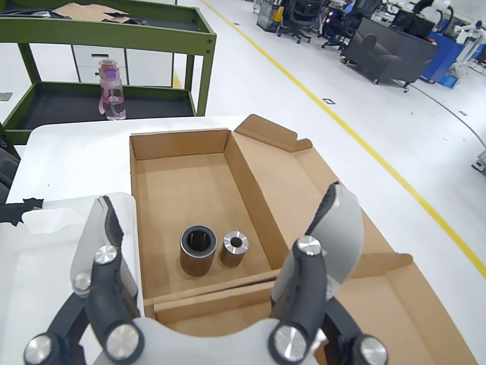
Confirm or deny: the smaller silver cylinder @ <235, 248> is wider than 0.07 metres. no
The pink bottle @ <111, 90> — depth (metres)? approx. 0.801 metres
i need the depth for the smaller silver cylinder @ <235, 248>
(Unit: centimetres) approx. 33.6 centimetres
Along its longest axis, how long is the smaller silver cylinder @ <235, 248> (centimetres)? approx. 6.1 centimetres
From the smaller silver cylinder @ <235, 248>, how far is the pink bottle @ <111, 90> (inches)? approx. 30.1 inches
